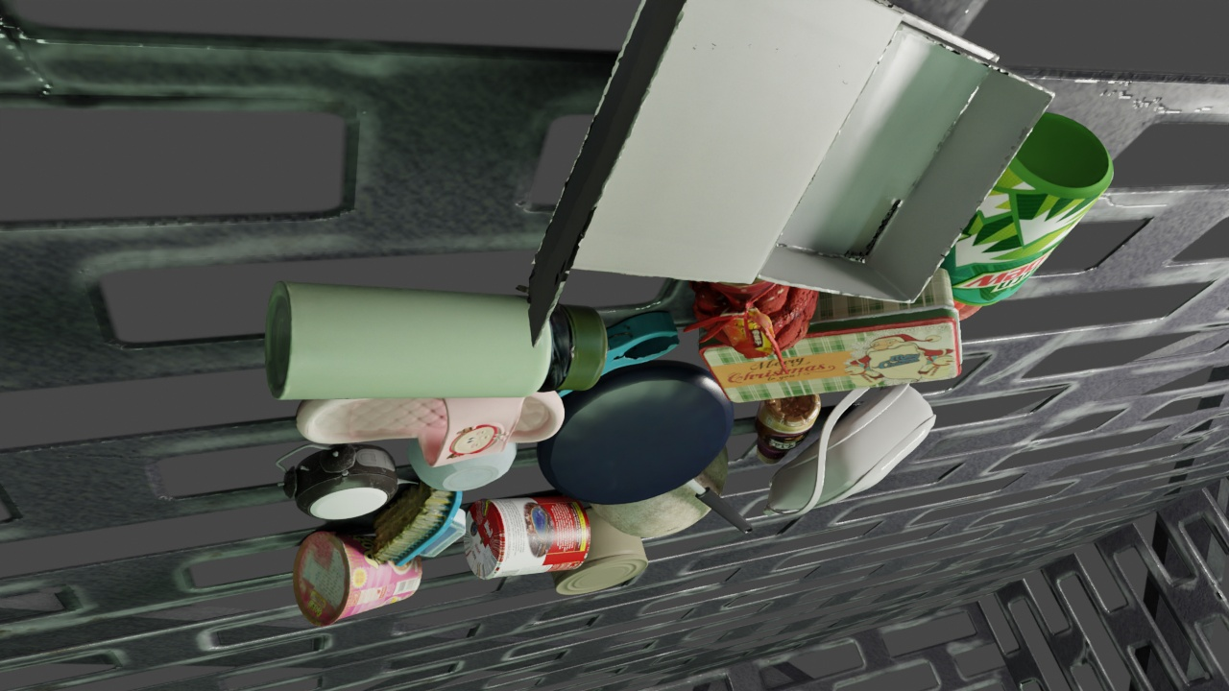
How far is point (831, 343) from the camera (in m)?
0.714
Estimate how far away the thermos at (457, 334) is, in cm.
61.2
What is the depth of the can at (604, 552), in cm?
114.5
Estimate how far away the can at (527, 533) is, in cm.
99.5
